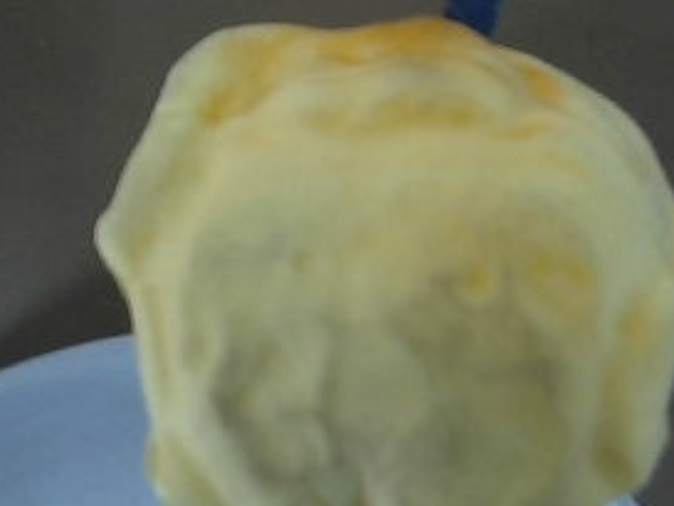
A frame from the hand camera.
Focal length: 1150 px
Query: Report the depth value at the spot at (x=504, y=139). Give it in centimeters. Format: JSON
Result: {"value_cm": 14.1}
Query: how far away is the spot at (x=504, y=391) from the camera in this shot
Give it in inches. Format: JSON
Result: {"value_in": 5.2}
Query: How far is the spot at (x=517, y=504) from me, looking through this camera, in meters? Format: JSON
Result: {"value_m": 0.131}
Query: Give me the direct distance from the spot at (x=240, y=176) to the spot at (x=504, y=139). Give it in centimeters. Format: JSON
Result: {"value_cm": 3.3}
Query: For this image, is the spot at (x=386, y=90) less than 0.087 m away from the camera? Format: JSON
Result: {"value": false}
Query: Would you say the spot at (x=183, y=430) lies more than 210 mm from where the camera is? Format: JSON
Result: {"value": false}
